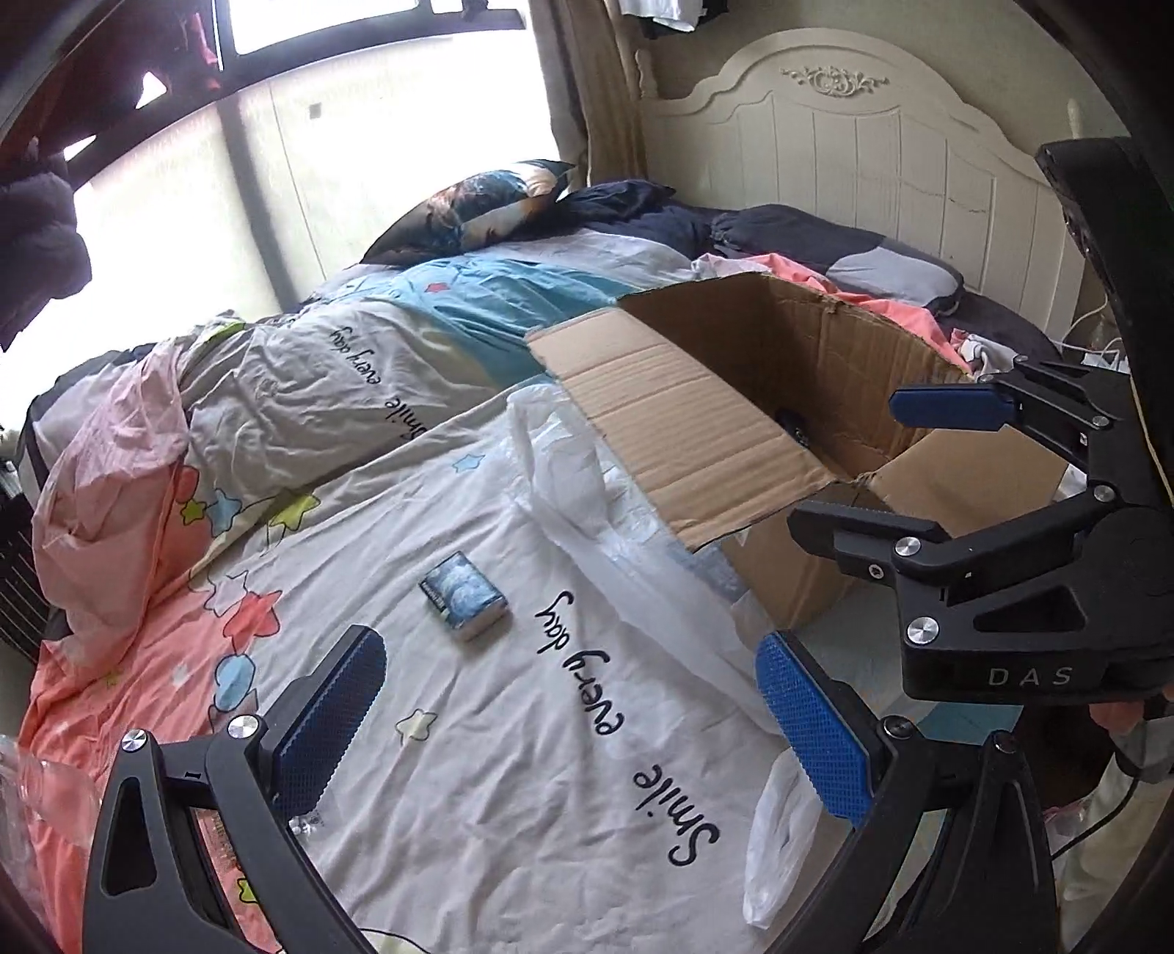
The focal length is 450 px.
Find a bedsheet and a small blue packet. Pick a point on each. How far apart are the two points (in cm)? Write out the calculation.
Bedsheet: at (470, 771), depth ≈ 24.6 cm
Small blue packet: at (464, 596), depth ≈ 32.2 cm
Offset in the image plane ≈ 10.2 cm
Depth offset = 32.2 - 24.6 = 7.6 cm
Total distance = √(offset in the image plane² + depth offset²) = √(10.2² + 7.6²) = 12.7 cm
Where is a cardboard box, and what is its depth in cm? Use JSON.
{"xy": [698, 441], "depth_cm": 20.4}
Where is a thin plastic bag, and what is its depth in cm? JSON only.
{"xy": [610, 544], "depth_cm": 34.8}
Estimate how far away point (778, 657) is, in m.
0.099
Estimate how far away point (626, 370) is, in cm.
25.9
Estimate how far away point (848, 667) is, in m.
0.252
